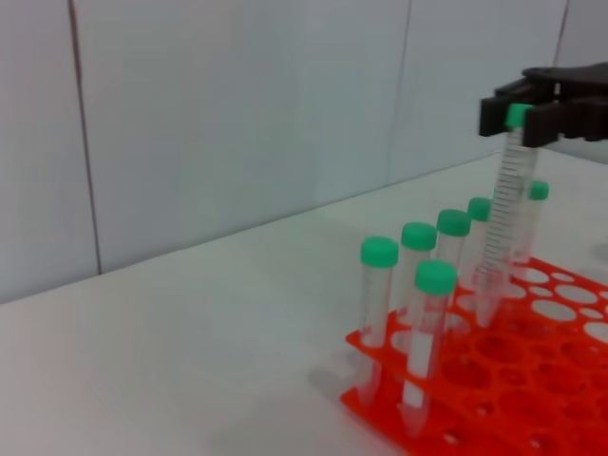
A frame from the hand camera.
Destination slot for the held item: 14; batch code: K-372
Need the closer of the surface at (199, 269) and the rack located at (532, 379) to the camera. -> The rack located at (532, 379)
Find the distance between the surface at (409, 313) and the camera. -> ~37.4 cm
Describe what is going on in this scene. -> Several clear tubes with green tops stand in a red holder on a pale surface, with light grey panels behind. At the upper right, something dark is gripping one of the tubes by its top. Many of the holder's round holes are empty.
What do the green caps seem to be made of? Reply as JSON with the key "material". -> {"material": "plastic"}
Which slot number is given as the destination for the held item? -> The destination is slot 14.
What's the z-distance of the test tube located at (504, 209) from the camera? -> ~36.0 cm
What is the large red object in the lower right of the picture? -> A rack with round holes
